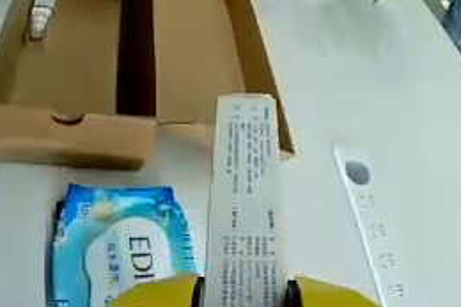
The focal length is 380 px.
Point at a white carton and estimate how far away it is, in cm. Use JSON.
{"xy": [245, 270], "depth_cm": 11.3}
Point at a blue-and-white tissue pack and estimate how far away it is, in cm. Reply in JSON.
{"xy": [119, 238], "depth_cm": 28.0}
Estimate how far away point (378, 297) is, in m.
0.38
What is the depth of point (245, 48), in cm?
50.7
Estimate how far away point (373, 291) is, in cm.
38.0
